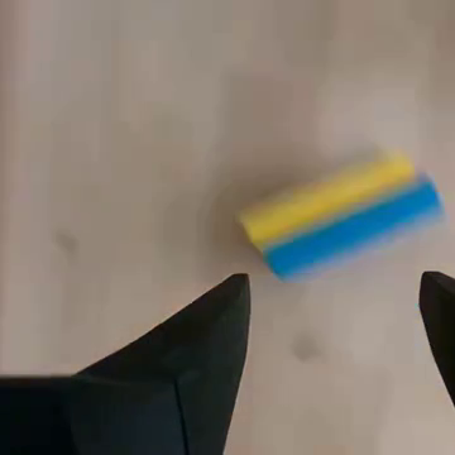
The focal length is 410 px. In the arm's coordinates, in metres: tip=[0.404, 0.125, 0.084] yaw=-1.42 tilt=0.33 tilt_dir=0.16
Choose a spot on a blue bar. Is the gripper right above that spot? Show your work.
Blue bar: pixel (341, 235)
Where the gripper would land: (316, 269)
Gap right in the picture ≈ 0.010 m
Gap up in the picture ≈ 0.014 m
Picture right, in the arm's axes = (cos(yaw), sin(yaw)) = (cos(-1.42), sin(-1.42)) = (0.150, -0.989)
Picture up, in the arm's axes = (-sin(yaw), cos(yaw)) = (0.989, 0.150)
Move = gap right · picture right + gap up · picture up = 0.010 · (0.150, -0.989) + 0.014 · (0.989, 0.150) = (0.015, -0.008) m
Target = tip + move = (0.404, 0.125) + (0.015, -0.008) = (0.419, 0.117) m
Length of the move = √(0.015² + (-0.008)²) = 0.017 m
Lined up (within 0.02 m)? 0.017 < 0.02, so yes
